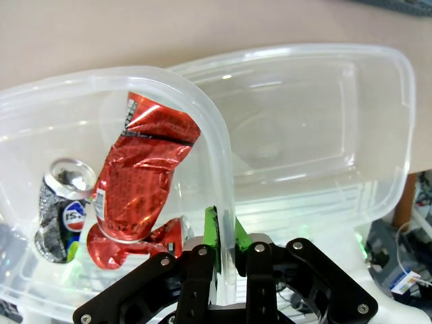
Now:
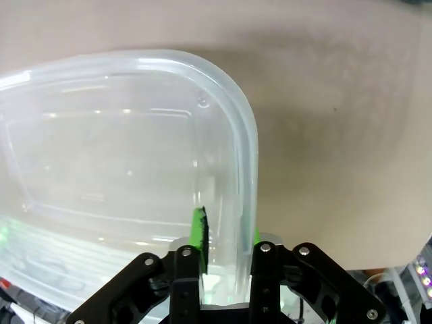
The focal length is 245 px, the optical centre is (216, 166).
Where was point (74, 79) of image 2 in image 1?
[265, 64]
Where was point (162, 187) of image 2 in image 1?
[324, 130]
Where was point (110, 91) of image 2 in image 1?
[294, 71]
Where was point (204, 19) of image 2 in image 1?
[338, 30]
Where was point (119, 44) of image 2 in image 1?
[293, 42]
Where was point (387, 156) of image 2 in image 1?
[421, 93]
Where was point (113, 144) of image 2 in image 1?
[294, 106]
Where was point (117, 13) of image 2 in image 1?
[289, 22]
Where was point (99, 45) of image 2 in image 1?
[279, 42]
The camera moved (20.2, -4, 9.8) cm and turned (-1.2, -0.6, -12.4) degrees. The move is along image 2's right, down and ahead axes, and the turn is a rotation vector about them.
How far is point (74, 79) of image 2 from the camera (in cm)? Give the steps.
Match in image 1: (265, 64)
Lens distortion: too large to triangulate
Depth by eye ≈ 16.8 cm
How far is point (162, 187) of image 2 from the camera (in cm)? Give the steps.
Match in image 1: (324, 130)
Lens distortion: too large to triangulate
Depth by eye ≈ 20.4 cm
